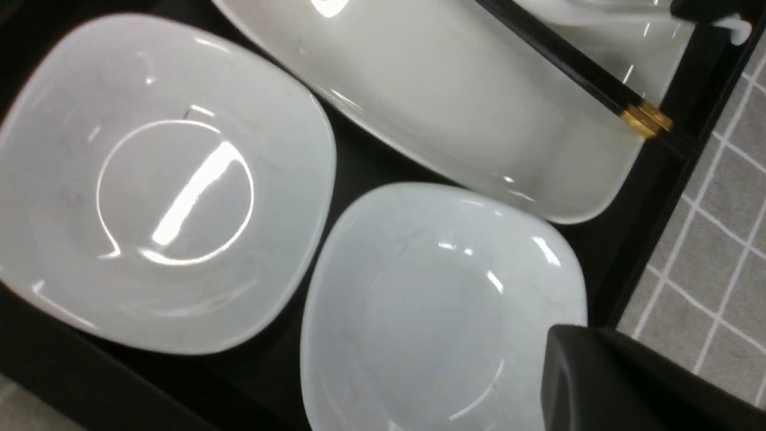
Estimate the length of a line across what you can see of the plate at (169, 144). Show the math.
Actual size ≈ 13.0 cm
Edge pixels: (104, 338), (213, 36)
Size in the image = √((213 - 104)² + (338 - 36)²) = 321 px
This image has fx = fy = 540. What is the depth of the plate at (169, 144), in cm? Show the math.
Depth = focal length × actual size / size in the image = 540 × 13.0 / 321 = 21.9 cm
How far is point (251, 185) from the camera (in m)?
0.244
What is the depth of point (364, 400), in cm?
23.6
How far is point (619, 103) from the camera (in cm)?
27.5
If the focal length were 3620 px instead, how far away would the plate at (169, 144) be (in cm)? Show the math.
Depth = focal length × actual size / size in the image = 3620 × 13.0 / 321 = 146.6 cm
